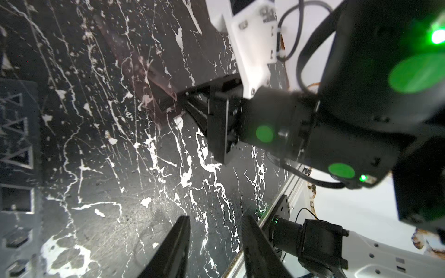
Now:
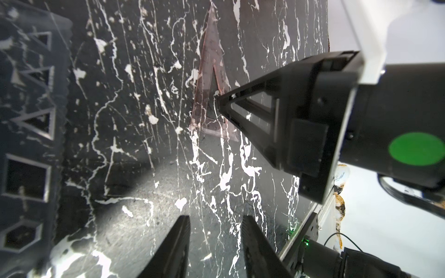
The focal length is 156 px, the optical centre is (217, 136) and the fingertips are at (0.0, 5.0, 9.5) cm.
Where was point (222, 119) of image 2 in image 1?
[176, 129]
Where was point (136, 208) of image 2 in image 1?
[107, 210]
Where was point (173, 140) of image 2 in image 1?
[132, 153]
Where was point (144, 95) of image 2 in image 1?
[103, 123]
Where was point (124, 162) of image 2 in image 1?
[92, 177]
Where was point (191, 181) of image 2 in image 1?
[153, 183]
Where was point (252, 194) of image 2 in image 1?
[214, 187]
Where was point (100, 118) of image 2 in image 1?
[68, 147]
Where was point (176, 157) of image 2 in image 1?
[137, 166]
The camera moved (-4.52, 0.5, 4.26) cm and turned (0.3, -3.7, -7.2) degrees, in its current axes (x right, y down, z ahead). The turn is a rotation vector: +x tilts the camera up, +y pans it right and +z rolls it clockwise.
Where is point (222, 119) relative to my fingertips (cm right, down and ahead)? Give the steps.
Same point in image 1: (176, 129)
Lens distortion: small
Without the rotation = (176, 129) rotated by (-0.3, 3.7, 7.2) degrees = (188, 126)
Shift in x = 188 - 222 = -34 px
Pixels from centre = 188 - 217 = -29 px
Depth = (focal length * move right - pixels from centre * move ahead) / shift = (156 * (-4.52) - (-29) * 4.26) / (-34) = (-705.12 - (-123.54)) / (-34) = -581.58 / (-34) = 17.1 cm
Right of the camera ~ 0.5 cm
Down from the camera ~ -1.7 cm
Offset = (right, down, depth) - fingertips = (0.5, -1.7, 17.1) - (0.0, 5.0, 9.5) = (0.5, -6.7, 7.6) cm
Between the fingers? no
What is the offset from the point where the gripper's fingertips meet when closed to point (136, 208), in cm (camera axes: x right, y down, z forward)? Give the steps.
Same point in image 1: (107, 210)
Lens distortion: small
Without the rotation = (107, 210) rotated by (-0.3, 3.7, 7.2) degrees = (113, 195)
Shift in x = 113 - 136 = -23 px
Pixels from centre = 113 - 217 = -104 px
Depth = (focal length * move right - pixels from centre * move ahead) / shift = (156 * (-4.52) - (-104) * 4.26) / (-23) = (-705.12 - (-443.04)) / (-23) = -262.08 / (-23) = 11.4 cm
Right of the camera ~ -5.9 cm
Down from the camera ~ 5.0 cm
Offset = (right, down, depth) - fingertips = (-5.9, 5.0, 11.4) - (0.0, 5.0, 9.5) = (-5.9, 0.0, 1.9) cm
Between the fingers? no
